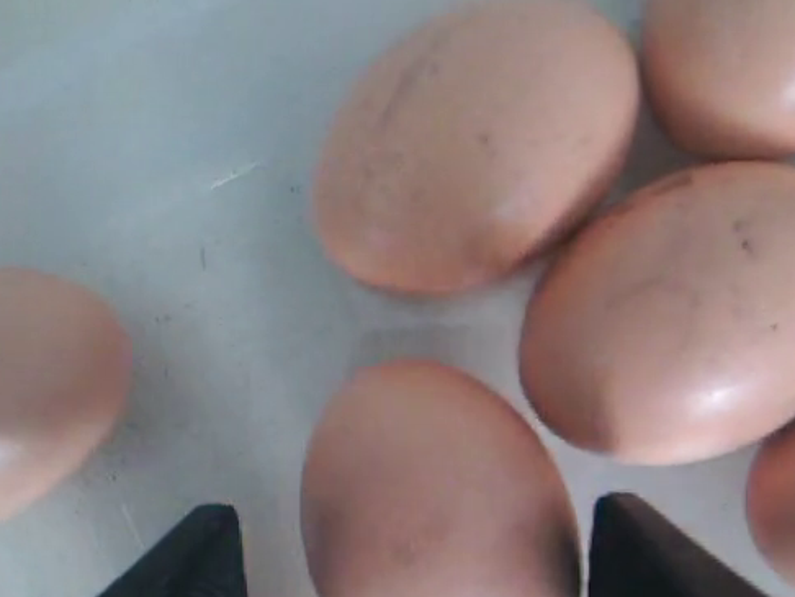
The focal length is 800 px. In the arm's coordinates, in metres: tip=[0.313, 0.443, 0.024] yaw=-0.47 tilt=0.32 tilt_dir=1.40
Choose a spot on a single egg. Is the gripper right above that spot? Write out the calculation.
Single egg: pixel (440, 538)
Spot straight below the gripper: (415, 560)
Offset right in the picture ≈ 0.003 m
Offset up in the picture ≈ 0.007 m
Picture right, in the arm's axes = (cos(yaw), sin(yaw)) = (cos(-0.47), sin(-0.47)) = (0.892, -0.453)
Picture up, in the arm's axes = (-sin(yaw), cos(yaw)) = (0.453, 0.892)
Move = offset right × picture right + offset up × picture up = 0.003 × (0.892, -0.453) + 0.007 × (0.453, 0.892) = (0.006, 0.005) m
New position = tip + move = (0.313, 0.443) + (0.006, 0.005) = (0.319, 0.448) m
Length of the move = √(0.006² + 0.005²) = 0.008 m
Lined up (within 0.02 m)? 0.008 < 0.02, so yes
